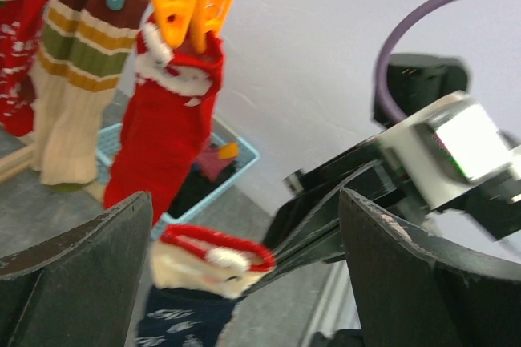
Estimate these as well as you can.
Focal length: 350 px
If the image's left-right axis were reversed, which side of the orange clip at (174, 2) would the tan striped sock at (62, 16) be on: right or left?
=> Right.
If the tan striped sock at (62, 16) drifted to the right in the image and the orange clip at (174, 2) didn't move, would the two get closer horizontally?
=> Yes.
Adding atmospheric haze in post, where far objects fade toward gray, which of the orange clip at (174, 2) or the tan striped sock at (62, 16) would fade more toward gray?
=> The tan striped sock.
